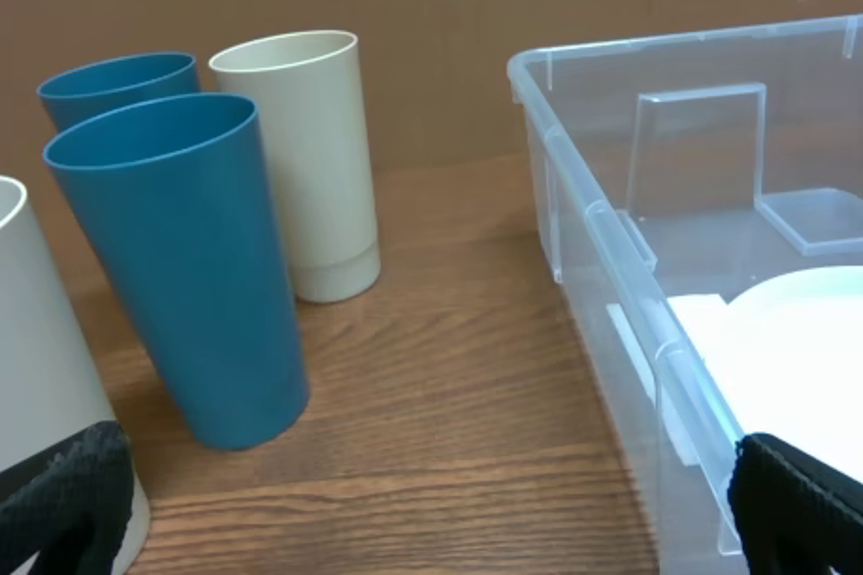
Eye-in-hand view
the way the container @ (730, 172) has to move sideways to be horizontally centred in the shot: left.
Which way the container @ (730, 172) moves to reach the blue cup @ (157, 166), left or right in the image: left.
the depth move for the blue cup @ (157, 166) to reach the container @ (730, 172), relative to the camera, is farther
